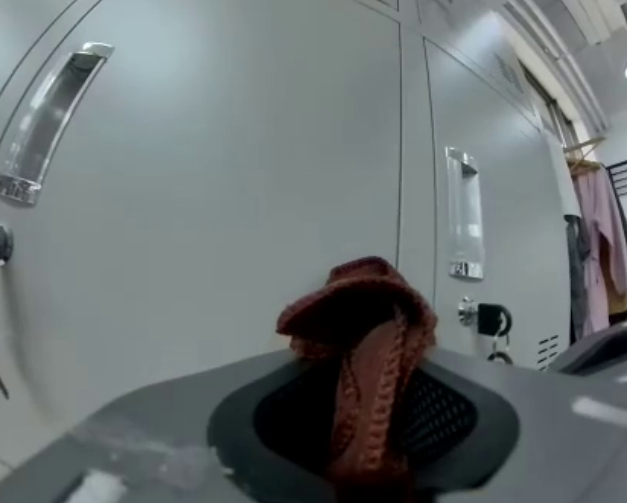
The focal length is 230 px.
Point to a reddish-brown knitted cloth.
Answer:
[367, 362]

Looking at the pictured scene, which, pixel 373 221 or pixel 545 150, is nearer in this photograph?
pixel 373 221

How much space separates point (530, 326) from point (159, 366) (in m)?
0.303

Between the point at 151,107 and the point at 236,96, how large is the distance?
0.048 metres

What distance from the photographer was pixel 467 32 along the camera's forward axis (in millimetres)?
200

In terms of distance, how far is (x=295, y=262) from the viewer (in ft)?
0.383

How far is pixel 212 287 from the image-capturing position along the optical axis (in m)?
0.106

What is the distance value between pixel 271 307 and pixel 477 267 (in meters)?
0.152

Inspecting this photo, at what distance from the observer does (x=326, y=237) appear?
0.400 feet

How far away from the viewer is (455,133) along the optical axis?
160 mm

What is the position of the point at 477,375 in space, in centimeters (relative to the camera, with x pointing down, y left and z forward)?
(4.3, -5.2, 6.1)

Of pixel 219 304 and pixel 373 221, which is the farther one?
pixel 373 221

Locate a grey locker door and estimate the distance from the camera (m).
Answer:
(207, 162), 0.108 m

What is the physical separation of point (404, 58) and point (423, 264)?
18.1 centimetres

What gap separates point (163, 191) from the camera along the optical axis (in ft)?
0.333

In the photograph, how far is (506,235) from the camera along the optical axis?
168mm

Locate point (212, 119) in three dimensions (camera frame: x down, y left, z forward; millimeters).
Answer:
(-69, 56, 109)

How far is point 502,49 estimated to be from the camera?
0.237 metres

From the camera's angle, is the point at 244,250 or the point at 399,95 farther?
the point at 399,95
